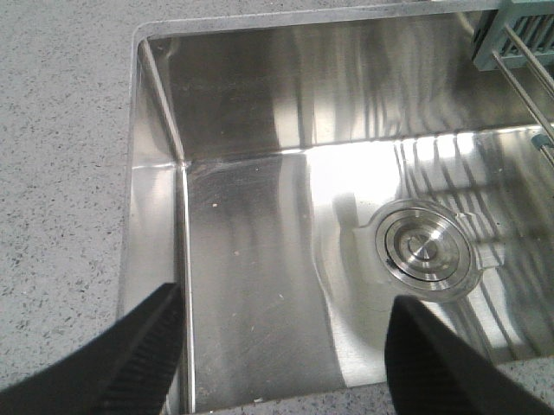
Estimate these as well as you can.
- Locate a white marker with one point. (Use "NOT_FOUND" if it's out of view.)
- NOT_FOUND
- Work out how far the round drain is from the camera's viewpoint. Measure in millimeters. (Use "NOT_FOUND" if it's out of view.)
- 506 mm
